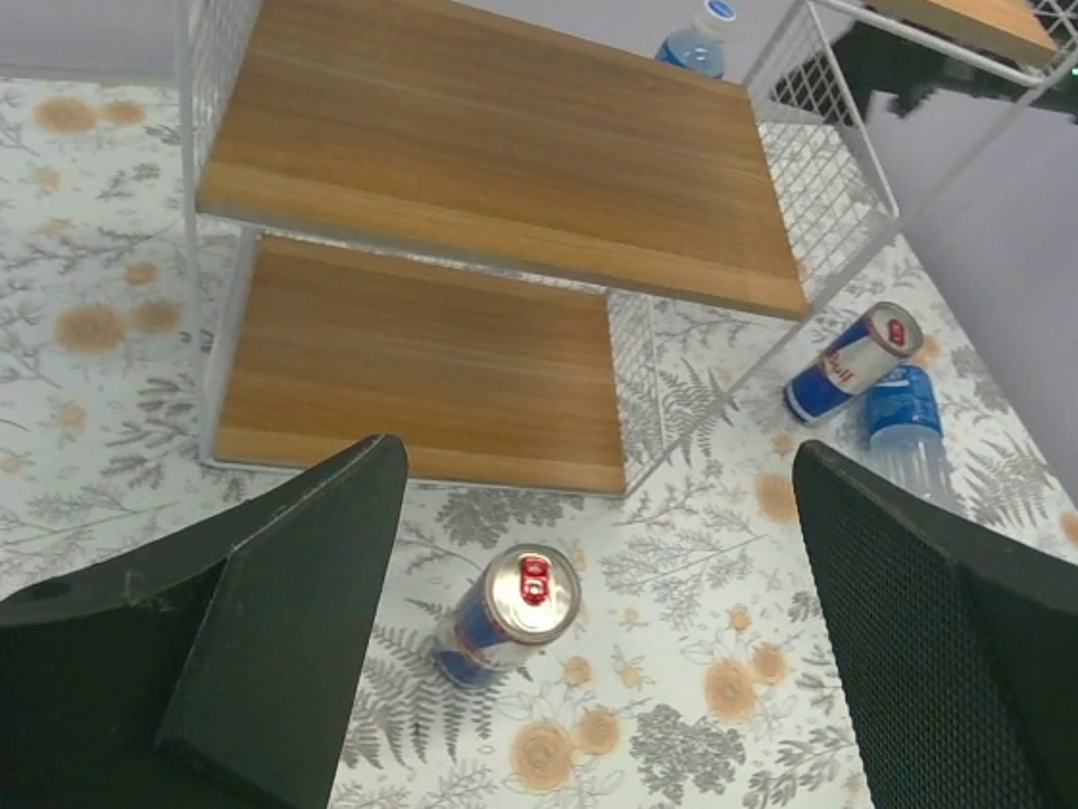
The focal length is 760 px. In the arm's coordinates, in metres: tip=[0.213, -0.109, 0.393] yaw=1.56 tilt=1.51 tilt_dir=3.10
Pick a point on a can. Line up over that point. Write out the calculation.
Can: pixel (523, 604)
Going straight down, the gripper lands at: (337, 748)
Error right in the image ≈ 0.064 m
Error up in the image ≈ 0.052 m
Image right, in the arm's axes = (cos(yaw), sin(yaw)) = (cos(1.56), sin(1.56)) = (0.011, 1.000)
Image up, in the arm's axes = (-sin(yaw), cos(yaw)) = (-1.000, 0.011)
Move = error right × image right + error up × image up = 0.064 × (0.011, 1.000) + 0.052 × (-1.000, 0.011) = (-0.051, 0.065) m
New position = tip + move = (0.213, -0.109) + (-0.051, 0.065) = (0.162, -0.044) m
Length of the move = √((-0.051)² + 0.065²) = 0.083 m
Lined up before the move (within 0.02 m)? 0.083 ≥ 0.02, so no
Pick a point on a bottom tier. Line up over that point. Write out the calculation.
Bottom tier: pixel (489, 369)
Going straight down, the gripper lands at: (337, 748)
Error right in the image ≈ 0.060 m
Error up in the image ≈ 0.269 m
Image right, in the arm's axes = (cos(yaw), sin(yaw)) = (cos(1.56), sin(1.56)) = (0.011, 1.000)
Image up, in the arm's axes = (-sin(yaw), cos(yaw)) = (-1.000, 0.011)
Move = error right × image right + error up × image up = 0.060 × (0.011, 1.000) + 0.269 × (-1.000, 0.011) = (-0.268, 0.063) m
New position = tip + move = (0.213, -0.109) + (-0.268, 0.063) = (-0.055, -0.046) m
Length of the move = √((-0.268)² + 0.063²) = 0.275 m
Lined up before the move (within 0.02 m)? 0.275 ≥ 0.02, so no
